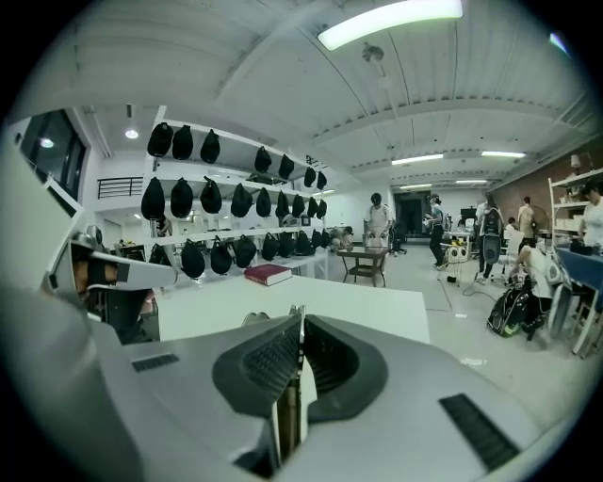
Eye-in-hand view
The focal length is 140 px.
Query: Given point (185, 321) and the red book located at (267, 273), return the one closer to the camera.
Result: point (185, 321)
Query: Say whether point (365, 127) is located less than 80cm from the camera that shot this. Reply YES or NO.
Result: NO
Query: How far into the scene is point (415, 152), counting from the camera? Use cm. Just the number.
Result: 269.7
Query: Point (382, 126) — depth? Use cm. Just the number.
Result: 197.6
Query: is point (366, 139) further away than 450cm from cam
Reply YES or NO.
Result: NO
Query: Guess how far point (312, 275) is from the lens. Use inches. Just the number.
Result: 100.9
